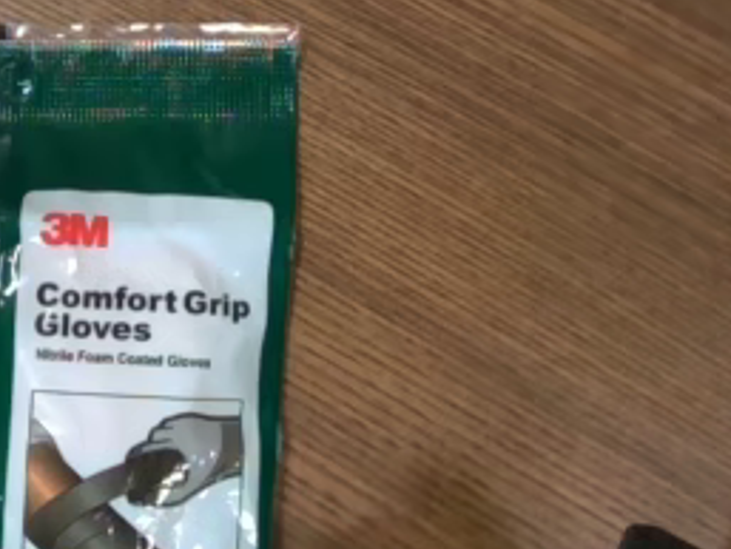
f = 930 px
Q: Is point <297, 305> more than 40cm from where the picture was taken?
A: No.
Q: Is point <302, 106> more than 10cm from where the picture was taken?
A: Yes.
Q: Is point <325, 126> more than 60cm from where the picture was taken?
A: No.
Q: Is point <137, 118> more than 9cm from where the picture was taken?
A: Yes.
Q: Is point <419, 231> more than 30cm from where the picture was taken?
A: No.
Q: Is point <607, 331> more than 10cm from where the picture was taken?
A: Yes.
